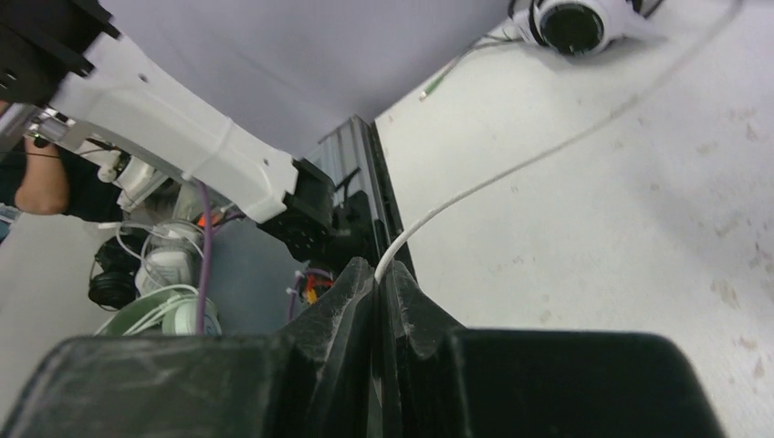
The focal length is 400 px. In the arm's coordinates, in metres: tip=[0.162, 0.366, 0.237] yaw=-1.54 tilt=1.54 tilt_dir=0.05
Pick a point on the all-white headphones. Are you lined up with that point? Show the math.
All-white headphones: pixel (573, 26)
Spot straight below the gripper: (563, 396)
Gap right in the image ≈ 0.121 m
Gap up in the image ≈ 0.328 m
Image right, in the arm's axes = (cos(yaw), sin(yaw)) = (cos(-1.54), sin(-1.54)) = (0.031, -1.000)
Image up, in the arm's axes = (-sin(yaw), cos(yaw)) = (1.000, 0.031)
Move = gap right * image right + gap up * image up = 0.121 * (0.031, -1.000) + 0.328 * (1.000, 0.031) = (0.332, -0.111) m
Target = tip + move = (0.162, 0.366) + (0.332, -0.111) = (0.494, 0.255) m
Distance to move = sqrt(0.332^2 + (-0.111)^2) = 0.350 m
Lined up (within 0.02 m)? 0.350 >= 0.02, so no
